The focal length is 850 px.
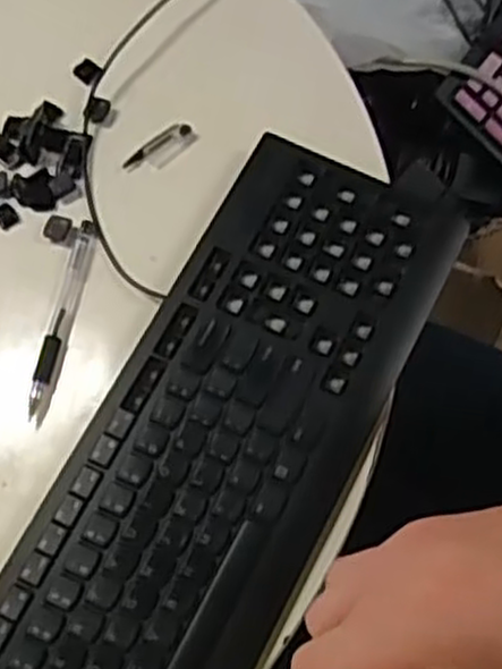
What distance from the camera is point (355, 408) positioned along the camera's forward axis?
1.617ft

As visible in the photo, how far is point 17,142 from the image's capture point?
1.959 ft

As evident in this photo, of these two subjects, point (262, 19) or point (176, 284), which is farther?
point (262, 19)

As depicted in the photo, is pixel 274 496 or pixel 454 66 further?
pixel 454 66

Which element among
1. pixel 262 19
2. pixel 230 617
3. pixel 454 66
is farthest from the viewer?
pixel 454 66

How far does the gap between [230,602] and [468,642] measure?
22.0cm

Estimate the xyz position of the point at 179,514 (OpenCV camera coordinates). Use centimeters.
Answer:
(-3.9, 9.9, 46.5)

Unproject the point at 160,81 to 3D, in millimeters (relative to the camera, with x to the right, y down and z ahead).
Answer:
(-61, -172, 626)

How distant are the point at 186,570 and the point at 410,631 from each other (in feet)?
0.725

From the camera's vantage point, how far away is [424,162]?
86.2 centimetres

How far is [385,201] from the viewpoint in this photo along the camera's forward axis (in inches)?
21.45

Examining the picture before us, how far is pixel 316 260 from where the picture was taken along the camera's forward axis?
53.4 cm

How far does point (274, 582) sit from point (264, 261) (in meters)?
0.194

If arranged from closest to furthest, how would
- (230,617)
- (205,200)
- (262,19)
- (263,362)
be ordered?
(230,617) < (263,362) < (205,200) < (262,19)

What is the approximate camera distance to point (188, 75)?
2.086 feet

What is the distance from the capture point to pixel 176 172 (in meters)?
0.586

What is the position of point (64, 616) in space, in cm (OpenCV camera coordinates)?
(-9.9, 15.0, 44.5)

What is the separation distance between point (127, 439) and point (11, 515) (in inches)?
3.19

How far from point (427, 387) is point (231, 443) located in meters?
0.248

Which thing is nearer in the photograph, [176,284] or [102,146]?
[176,284]

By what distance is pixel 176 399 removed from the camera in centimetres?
49.1

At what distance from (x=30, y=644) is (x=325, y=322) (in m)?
0.245

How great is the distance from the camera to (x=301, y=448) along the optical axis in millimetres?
478
